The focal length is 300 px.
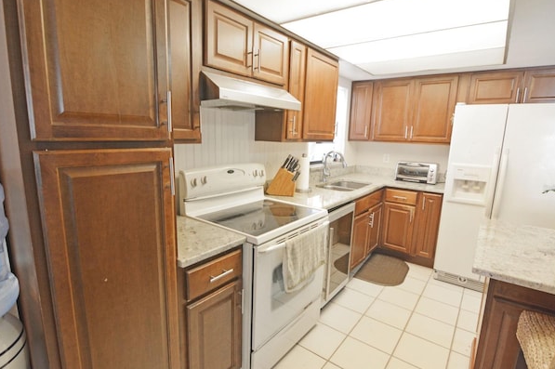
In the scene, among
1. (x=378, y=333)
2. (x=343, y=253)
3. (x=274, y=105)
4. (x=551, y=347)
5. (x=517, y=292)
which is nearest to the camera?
(x=551, y=347)

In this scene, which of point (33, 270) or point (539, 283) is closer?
point (33, 270)

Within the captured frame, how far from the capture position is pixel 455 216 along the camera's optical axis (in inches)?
112

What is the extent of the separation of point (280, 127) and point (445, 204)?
1.87 meters

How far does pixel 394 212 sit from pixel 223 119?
2242mm

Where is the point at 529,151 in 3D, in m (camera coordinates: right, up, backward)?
(2.10, 0.28, -2.46)

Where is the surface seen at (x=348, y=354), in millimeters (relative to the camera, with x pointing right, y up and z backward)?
(469, -1128, -1941)

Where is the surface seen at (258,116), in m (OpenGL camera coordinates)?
(-0.15, 0.54, -2.37)

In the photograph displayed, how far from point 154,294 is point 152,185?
0.41 m

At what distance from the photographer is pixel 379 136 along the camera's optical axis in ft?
12.1

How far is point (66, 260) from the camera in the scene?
2.75 ft

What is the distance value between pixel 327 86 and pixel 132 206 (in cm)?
209

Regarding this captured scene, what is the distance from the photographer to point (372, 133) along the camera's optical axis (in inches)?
147

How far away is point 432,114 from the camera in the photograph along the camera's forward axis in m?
3.30

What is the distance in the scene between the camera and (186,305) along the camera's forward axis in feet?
4.25

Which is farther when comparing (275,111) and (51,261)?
(275,111)

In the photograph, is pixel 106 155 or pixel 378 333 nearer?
pixel 106 155

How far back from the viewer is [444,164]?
3.55 meters

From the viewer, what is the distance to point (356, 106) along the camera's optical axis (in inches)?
150

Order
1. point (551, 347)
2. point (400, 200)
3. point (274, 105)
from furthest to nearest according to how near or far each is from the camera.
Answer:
point (400, 200), point (274, 105), point (551, 347)

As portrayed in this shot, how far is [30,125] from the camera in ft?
2.44

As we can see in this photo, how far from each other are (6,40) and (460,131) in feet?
10.2

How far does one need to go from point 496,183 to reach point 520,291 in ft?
5.67
